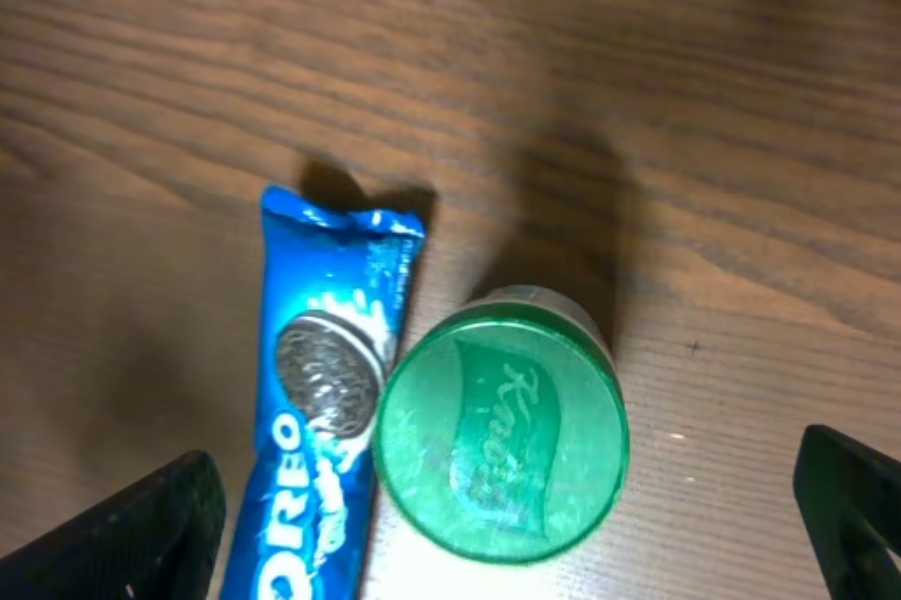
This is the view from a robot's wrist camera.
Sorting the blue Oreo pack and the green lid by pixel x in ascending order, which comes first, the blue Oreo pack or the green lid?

the blue Oreo pack

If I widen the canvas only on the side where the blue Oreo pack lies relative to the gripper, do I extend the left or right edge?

left

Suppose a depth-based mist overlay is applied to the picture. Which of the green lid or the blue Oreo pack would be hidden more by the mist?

the blue Oreo pack

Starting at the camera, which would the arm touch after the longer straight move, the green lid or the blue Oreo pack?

the blue Oreo pack

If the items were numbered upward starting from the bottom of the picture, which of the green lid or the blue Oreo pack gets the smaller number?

the green lid

